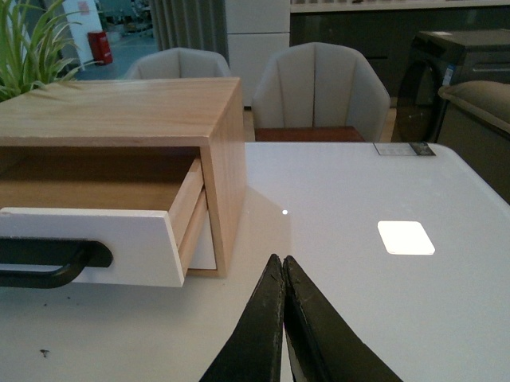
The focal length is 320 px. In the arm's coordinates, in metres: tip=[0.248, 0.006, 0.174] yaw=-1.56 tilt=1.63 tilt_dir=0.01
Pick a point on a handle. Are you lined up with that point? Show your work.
Handle: at (48, 258)
Spot straight below the gripper: below the image
Offset right in the image ≈ -0.184 m
Offset up in the image ≈ 0.128 m
Image right, in the arm's axes = (cos(yaw), sin(yaw)) = (cos(-1.56), sin(-1.56)) = (0.011, -1.000)
Image up, in the arm's axes = (-sin(yaw), cos(yaw)) = (1.000, 0.011)
Move = offset right × image right + offset up × image up = -0.184 × (0.011, -1.000) + 0.128 × (1.000, 0.011) = (0.126, 0.185) m
Target = tip + move = (0.248, 0.006) + (0.126, 0.185) = (0.374, 0.191) m
Distance to move = √(0.126² + 0.185²) = 0.224 m
Lined up (within 0.02 m)? 0.224 ≥ 0.02, so no
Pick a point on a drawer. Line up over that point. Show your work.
Drawer: at (88, 243)
Spot straight below the gripper: below the image
Offset right in the image ≈ -0.146 m
Offset up in the image ≈ 0.129 m
Image right, in the arm's axes = (cos(yaw), sin(yaw)) = (cos(-1.56), sin(-1.56)) = (0.011, -1.000)
Image up, in the arm's axes = (-sin(yaw), cos(yaw)) = (1.000, 0.011)
Move = offset right × image right + offset up × image up = -0.146 × (0.011, -1.000) + 0.129 × (1.000, 0.011) = (0.127, 0.147) m
Target = tip + move = (0.248, 0.006) + (0.127, 0.147) = (0.375, 0.153) m
Distance to move = √(0.127² + 0.147²) = 0.194 m
Already lined up (within 0.02 m)? 0.194 ≥ 0.02, so no
